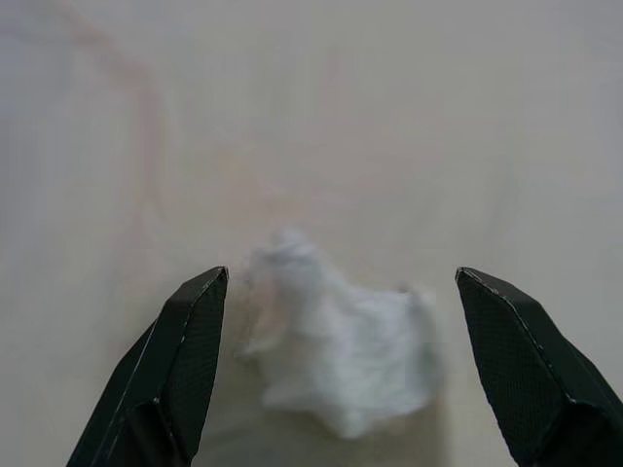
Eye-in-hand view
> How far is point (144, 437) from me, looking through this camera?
Approximately 65 mm
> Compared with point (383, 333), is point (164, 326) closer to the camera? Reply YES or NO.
YES
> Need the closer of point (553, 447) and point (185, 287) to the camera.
Point (553, 447)
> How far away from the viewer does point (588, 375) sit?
Approximately 67 mm
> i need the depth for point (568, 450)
Approximately 67 mm
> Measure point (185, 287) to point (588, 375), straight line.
Approximately 81 mm
